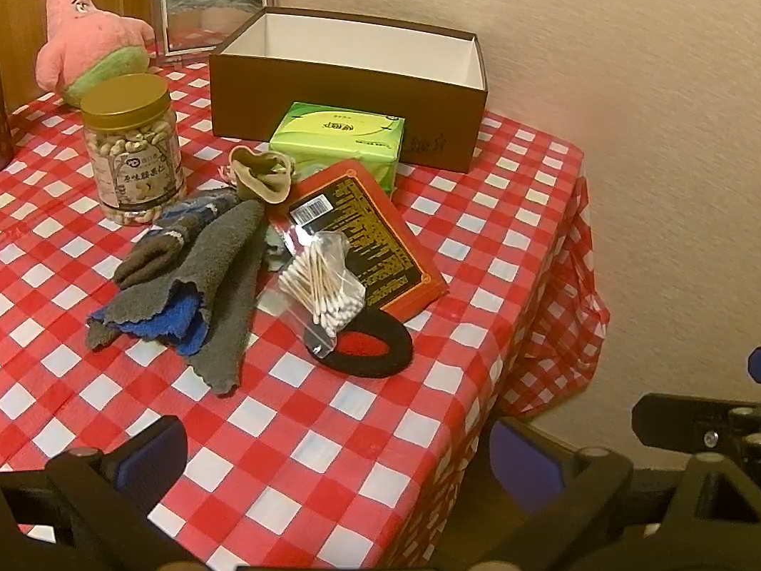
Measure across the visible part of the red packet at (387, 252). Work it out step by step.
True span ≈ 16.8 cm
Edge pixels: (302, 181), (440, 297)
Apparent span = √((440 − 302)² + (297 − 181)²) = 180 px
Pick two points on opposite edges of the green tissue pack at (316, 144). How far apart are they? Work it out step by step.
True span ≈ 13.3 cm
Edge pixels: (270, 138), (398, 157)
Apparent span = √((398 − 270)² + (157 − 138)²) = 129 px
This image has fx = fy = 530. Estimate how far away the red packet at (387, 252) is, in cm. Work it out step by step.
Distance from the camera = focal length × true span / apparent span = 530 × 16.8 / 180 = 49.5 cm
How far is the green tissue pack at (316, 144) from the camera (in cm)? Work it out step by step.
Distance from the camera = focal length × true span / apparent span = 530 × 13.3 / 129 = 54.6 cm
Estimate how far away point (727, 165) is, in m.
0.622
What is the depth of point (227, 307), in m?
0.443
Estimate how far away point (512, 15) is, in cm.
68.8
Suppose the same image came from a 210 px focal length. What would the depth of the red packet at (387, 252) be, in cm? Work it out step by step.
Distance from the camera = focal length × true span / apparent span = 210 × 16.8 / 180 = 19.6 cm
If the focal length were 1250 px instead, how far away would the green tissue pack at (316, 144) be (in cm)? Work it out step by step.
Distance from the camera = focal length × true span / apparent span = 1250 × 13.3 / 129 = 128.9 cm
